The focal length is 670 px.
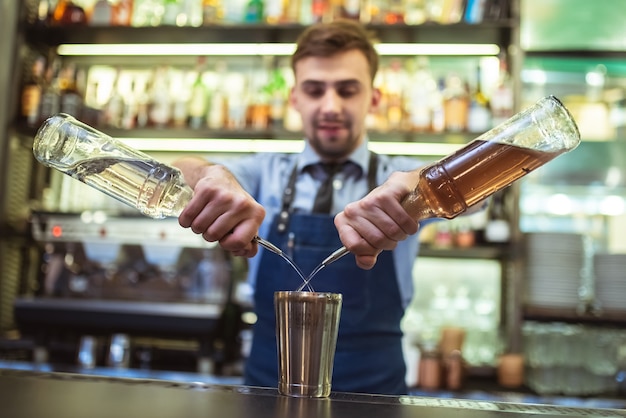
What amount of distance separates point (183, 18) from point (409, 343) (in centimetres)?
167

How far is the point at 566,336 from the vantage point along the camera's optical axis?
7.79 ft

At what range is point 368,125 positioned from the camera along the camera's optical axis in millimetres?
2674

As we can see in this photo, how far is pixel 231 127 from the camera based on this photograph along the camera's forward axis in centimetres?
274

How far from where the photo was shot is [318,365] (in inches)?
31.0

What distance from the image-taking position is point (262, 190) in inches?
67.4

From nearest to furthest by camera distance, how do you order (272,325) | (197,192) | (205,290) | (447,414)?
(447,414), (197,192), (272,325), (205,290)

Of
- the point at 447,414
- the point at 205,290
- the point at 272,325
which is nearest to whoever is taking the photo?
the point at 447,414

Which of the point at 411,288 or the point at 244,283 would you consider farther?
the point at 244,283

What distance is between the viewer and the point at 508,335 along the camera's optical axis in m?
2.54

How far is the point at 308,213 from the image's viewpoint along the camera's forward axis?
5.48 ft

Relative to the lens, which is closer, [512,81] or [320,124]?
[320,124]

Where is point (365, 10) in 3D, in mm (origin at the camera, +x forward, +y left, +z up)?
(2850, -223, 842)

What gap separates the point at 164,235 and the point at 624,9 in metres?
2.07

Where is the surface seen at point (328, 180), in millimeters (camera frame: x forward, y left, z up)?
(1664, -38, 71)

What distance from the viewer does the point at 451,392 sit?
2.36 metres

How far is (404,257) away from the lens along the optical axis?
1.59 metres

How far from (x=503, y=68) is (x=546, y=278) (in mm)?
833

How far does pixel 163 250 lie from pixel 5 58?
1205mm

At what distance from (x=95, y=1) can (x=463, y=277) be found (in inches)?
81.4

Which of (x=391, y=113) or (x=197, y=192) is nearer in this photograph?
(x=197, y=192)

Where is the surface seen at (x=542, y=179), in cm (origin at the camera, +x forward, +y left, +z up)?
(274, -94, 12)

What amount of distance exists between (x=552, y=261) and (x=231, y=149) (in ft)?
4.58
